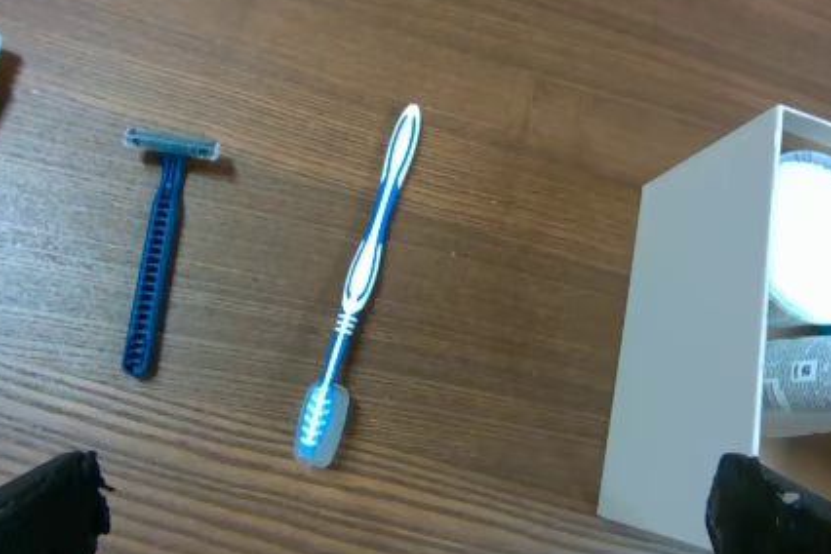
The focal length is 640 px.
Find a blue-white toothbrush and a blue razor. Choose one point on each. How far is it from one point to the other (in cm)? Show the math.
Blue-white toothbrush: pixel (322, 416), depth ≈ 27.5 cm
Blue razor: pixel (180, 149), depth ≈ 29.5 cm
Offset in the image plane ≈ 13.8 cm
Depth offset = 29.5 - 27.5 = 2.0 cm
Straight-line distance = √(offset in the image plane² + depth offset²) = √(13.8² + 2.0²) = 13.9 cm
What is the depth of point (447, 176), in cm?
33.8
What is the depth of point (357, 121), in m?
0.34
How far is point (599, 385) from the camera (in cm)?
32.9
